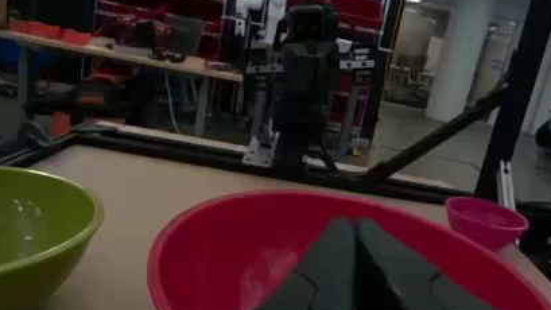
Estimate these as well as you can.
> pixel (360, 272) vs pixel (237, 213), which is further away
Pixel (237, 213).
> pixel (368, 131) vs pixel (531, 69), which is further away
Pixel (368, 131).
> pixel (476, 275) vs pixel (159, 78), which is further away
Pixel (159, 78).
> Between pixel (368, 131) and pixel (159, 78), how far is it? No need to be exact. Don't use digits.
Two hundred eighteen centimetres.
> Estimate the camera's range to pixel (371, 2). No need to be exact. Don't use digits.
Four hundred forty-eight centimetres.
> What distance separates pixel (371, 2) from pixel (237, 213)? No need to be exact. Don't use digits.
Four hundred fifty-seven centimetres.
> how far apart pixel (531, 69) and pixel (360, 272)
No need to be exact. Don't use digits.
Seventy-six centimetres.
